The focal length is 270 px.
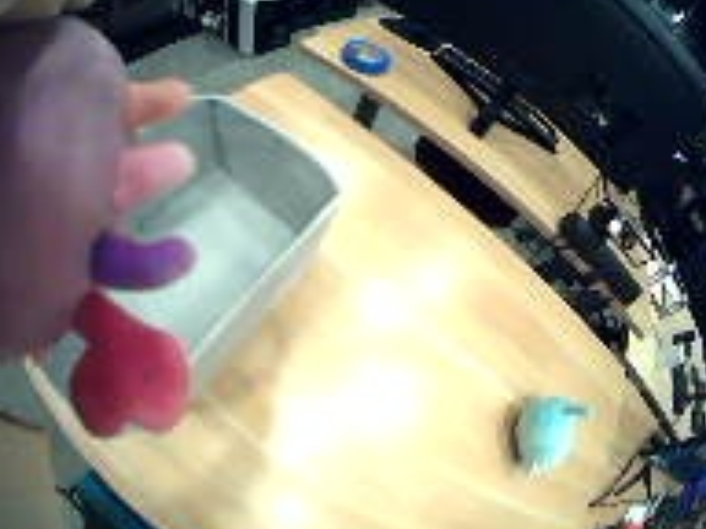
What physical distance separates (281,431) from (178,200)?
370 millimetres

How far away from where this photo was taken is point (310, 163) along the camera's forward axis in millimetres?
302

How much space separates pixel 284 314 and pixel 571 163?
35.55 inches

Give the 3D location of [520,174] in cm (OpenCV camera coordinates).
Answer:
(39.2, -19.5, 55.8)

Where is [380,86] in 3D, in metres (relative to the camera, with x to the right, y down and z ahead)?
(0.065, -0.396, 0.536)

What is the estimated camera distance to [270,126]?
294mm

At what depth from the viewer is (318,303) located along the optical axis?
408 mm

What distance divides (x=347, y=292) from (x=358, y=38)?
2.262ft

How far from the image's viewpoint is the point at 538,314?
516 millimetres

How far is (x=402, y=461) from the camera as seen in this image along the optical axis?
0.36 meters

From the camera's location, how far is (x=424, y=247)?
19.41 inches

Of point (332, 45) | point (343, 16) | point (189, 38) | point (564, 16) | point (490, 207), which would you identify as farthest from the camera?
point (343, 16)

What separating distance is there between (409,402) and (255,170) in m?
0.41

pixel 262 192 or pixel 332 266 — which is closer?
pixel 262 192

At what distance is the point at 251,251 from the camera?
393 mm

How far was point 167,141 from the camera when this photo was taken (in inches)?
11.28

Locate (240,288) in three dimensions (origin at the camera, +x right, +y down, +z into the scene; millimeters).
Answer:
(-155, 36, 371)

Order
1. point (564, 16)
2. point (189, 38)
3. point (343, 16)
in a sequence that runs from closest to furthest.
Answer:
point (564, 16)
point (189, 38)
point (343, 16)

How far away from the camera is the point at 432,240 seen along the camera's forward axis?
503 mm

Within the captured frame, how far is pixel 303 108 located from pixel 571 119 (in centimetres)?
62.7

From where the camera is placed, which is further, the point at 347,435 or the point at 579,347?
the point at 579,347

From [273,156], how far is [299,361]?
0.28m

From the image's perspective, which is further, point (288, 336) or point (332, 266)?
point (332, 266)
